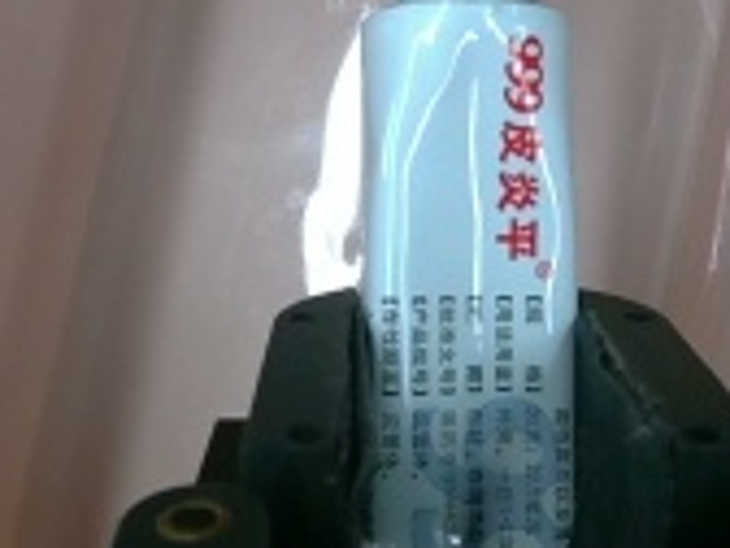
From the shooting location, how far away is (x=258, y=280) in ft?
0.750

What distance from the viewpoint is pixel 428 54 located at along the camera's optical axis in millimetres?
104

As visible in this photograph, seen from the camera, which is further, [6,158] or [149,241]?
[149,241]

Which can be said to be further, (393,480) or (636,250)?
(636,250)

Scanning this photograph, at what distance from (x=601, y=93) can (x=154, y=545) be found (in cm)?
17.8

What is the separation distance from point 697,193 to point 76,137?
0.146 m

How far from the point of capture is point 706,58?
0.711 ft

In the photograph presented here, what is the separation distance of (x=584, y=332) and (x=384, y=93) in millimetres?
35

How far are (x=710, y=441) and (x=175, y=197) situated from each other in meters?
0.177

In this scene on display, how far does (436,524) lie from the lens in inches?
3.79

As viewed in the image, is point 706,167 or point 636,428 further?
point 706,167

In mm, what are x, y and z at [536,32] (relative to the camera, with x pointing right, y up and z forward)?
(19, 27, 106)

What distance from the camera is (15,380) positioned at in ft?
0.713

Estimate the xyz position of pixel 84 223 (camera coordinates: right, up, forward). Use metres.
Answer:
(-0.069, 0.012, 0.234)

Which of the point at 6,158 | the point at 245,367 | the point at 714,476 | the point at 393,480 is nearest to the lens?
the point at 714,476

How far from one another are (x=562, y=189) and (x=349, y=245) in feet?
0.402

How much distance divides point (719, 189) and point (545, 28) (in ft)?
0.406

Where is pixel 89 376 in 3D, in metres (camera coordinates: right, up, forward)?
(-0.068, -0.025, 0.233)

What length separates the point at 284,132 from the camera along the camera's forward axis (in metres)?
0.231

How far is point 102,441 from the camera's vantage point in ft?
0.759

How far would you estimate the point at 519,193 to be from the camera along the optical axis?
102 millimetres

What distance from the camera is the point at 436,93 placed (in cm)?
10.3

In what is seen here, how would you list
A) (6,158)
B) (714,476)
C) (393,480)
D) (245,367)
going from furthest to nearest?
(245,367) > (6,158) > (393,480) > (714,476)
